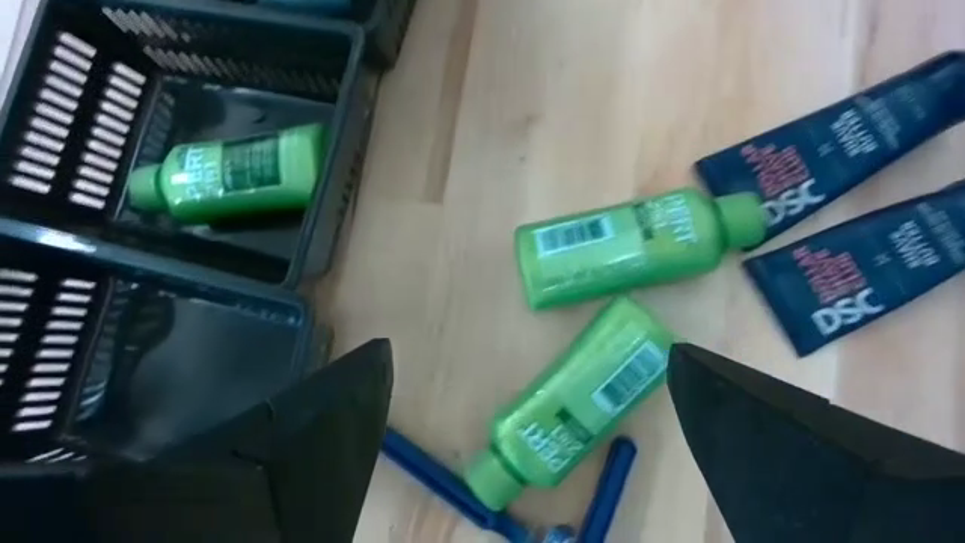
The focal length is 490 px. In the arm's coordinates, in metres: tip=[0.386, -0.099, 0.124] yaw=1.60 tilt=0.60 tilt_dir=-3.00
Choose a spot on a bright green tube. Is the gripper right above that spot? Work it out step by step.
Bright green tube: pixel (581, 400)
Spot straight below the gripper: (530, 377)
Gap right in the picture ≈ 0.020 m
Gap up in the picture ≈ -0.010 m
Picture right, in the arm's axes = (cos(yaw), sin(yaw)) = (cos(1.60), sin(1.60)) = (-0.029, 1.000)
Picture up, in the arm's axes = (-sin(yaw), cos(yaw)) = (-1.000, -0.029)
Move = gap right · picture right + gap up · picture up = 0.020 · (-0.029, 1.000) + (-0.010) · (-1.000, -0.029) = (0.009, 0.020) m
Target = tip + move = (0.386, -0.099) + (0.009, 0.020) = (0.395, -0.079) m
Distance to move = √(0.009² + 0.020²) = 0.022 m
Lined up (within 0.02 m)? 0.022 ≥ 0.02, so no
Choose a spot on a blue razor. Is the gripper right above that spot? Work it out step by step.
Blue razor: pixel (451, 483)
Spot straight below the gripper: (530, 377)
Gap right in the picture ≈ -0.035 m
Gap up in the picture ≈ -0.045 m
Picture right, in the arm's axes = (cos(yaw), sin(yaw)) = (cos(1.60), sin(1.60)) = (-0.029, 1.000)
Picture up, in the arm's axes = (-sin(yaw), cos(yaw)) = (-1.000, -0.029)
Move = gap right · picture right + gap up · picture up = -0.035 · (-0.029, 1.000) + (-0.045) · (-1.000, -0.029) = (0.046, -0.034) m
Target = tip + move = (0.386, -0.099) + (0.046, -0.034) = (0.432, -0.133) m
Distance to move = √(0.046² + (-0.034)²) = 0.057 m
Lined up (within 0.02 m)? 0.057 ≥ 0.02, so no
